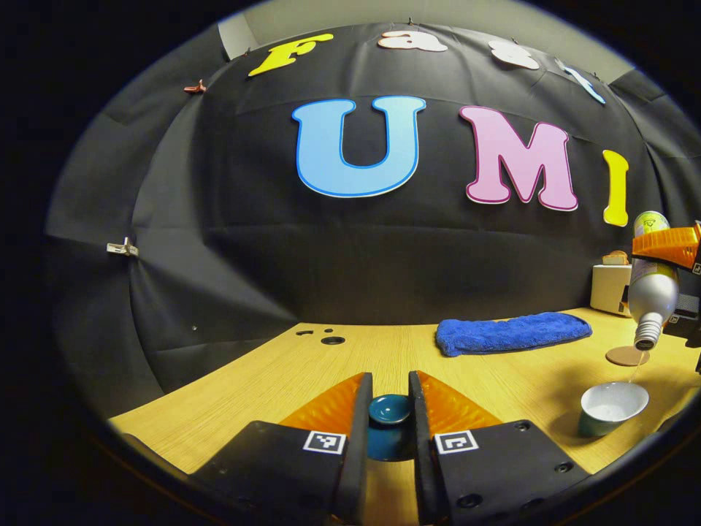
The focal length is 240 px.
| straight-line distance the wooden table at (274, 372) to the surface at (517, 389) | 368 millimeters |
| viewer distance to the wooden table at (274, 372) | 336 millimeters |
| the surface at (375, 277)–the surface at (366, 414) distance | 502 millimeters |
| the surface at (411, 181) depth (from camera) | 514 millimeters |
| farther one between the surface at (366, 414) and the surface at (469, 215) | the surface at (469, 215) |
